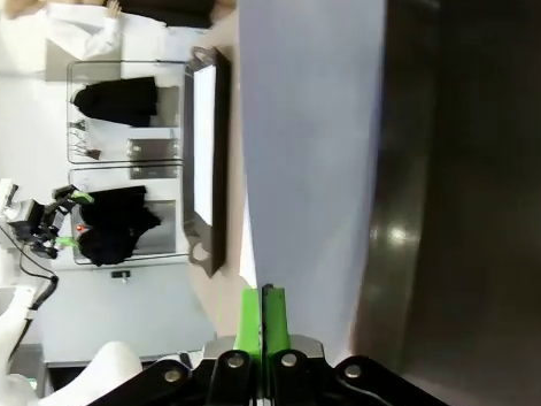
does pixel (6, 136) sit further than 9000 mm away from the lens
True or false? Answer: false
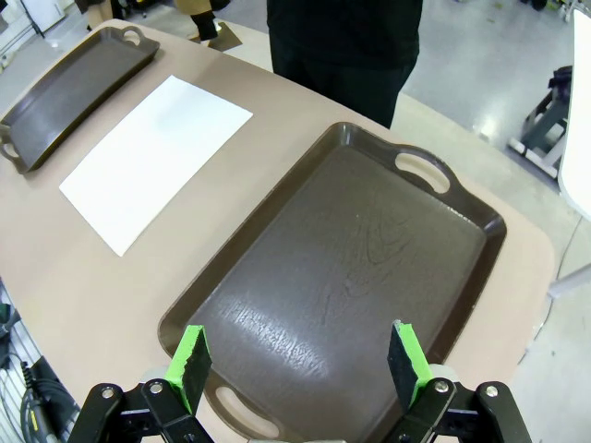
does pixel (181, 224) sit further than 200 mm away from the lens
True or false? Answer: true
